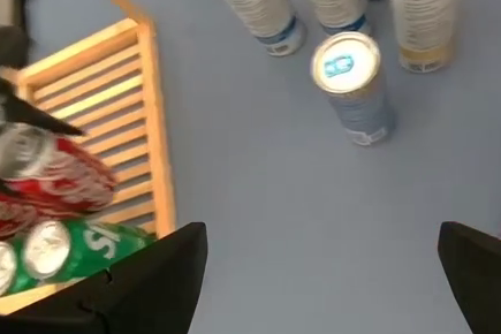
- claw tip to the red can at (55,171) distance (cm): 32.6
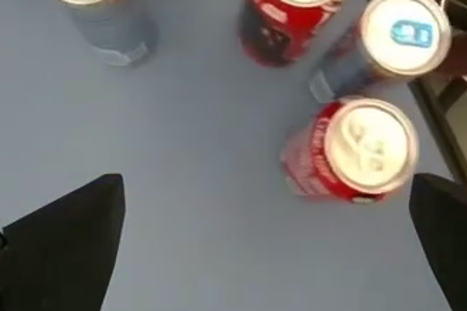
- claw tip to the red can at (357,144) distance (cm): 16.2
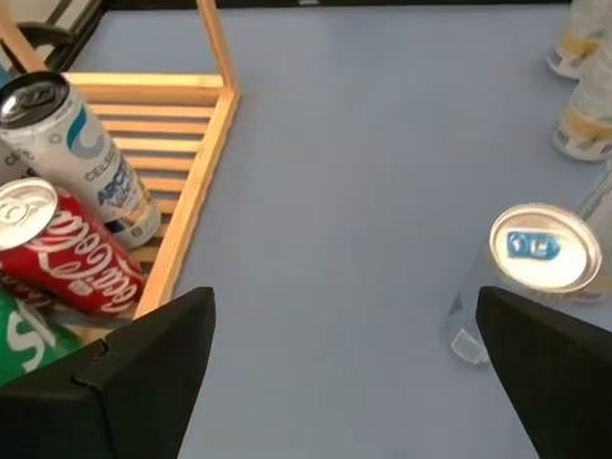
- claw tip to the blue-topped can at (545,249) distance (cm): 14.1
